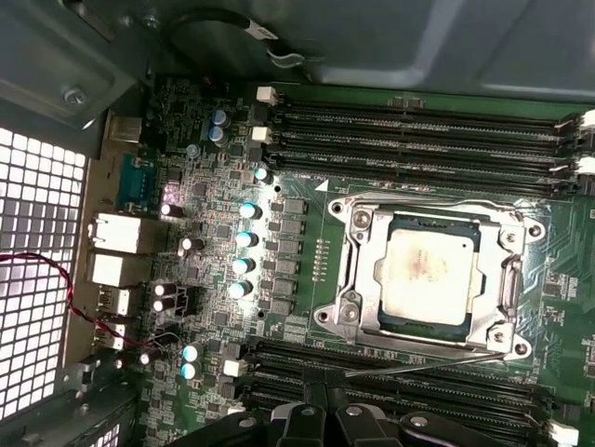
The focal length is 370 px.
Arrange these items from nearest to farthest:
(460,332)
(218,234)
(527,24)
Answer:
(527,24) → (460,332) → (218,234)

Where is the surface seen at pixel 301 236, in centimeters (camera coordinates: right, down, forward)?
(0.3, 0.4, 19.1)

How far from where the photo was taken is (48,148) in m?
0.149

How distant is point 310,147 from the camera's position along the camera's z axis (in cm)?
19.0

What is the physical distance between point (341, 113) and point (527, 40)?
0.082 metres

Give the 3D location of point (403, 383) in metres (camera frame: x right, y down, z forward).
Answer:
(0.052, 0.075, 0.177)

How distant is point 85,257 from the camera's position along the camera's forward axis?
0.176 meters

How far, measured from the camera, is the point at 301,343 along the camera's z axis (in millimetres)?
189

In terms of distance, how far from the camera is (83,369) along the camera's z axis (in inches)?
7.00

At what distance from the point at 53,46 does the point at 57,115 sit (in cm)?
3.2

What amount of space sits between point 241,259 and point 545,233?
0.484ft

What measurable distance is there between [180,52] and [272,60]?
4.3cm

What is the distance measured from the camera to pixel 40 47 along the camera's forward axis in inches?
4.60

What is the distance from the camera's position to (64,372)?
0.173 meters

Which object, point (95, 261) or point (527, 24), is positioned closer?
point (527, 24)

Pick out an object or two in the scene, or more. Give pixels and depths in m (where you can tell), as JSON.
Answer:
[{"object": "cpu cover", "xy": [510, 280], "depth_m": 0.169}, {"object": "thin wire locking lever", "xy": [423, 366]}]

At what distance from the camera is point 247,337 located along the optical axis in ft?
0.630

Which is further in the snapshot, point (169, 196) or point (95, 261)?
point (169, 196)
